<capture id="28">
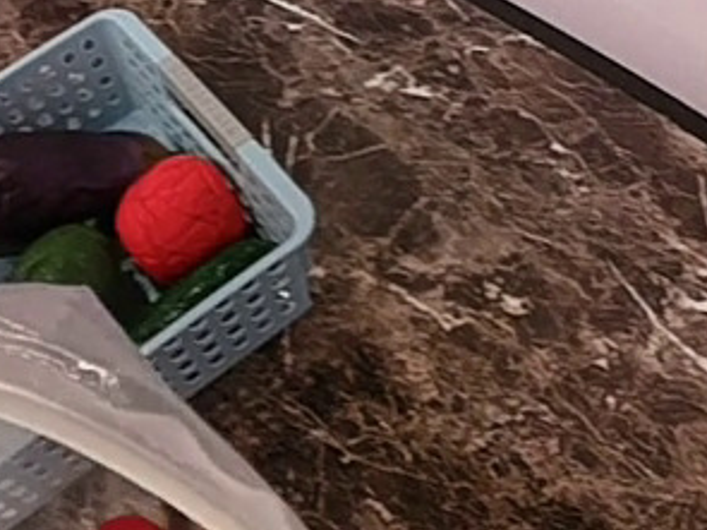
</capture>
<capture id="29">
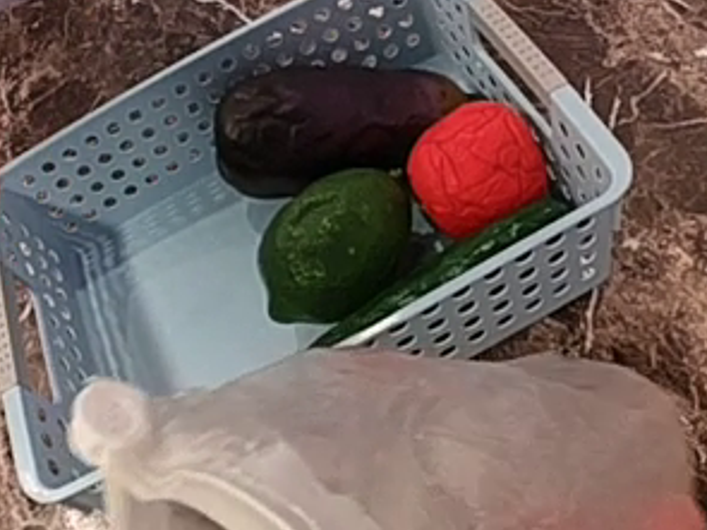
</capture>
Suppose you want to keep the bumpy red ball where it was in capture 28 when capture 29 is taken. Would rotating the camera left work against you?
Yes
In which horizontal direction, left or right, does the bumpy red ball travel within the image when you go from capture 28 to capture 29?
Right
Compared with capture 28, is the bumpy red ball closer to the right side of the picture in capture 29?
Yes
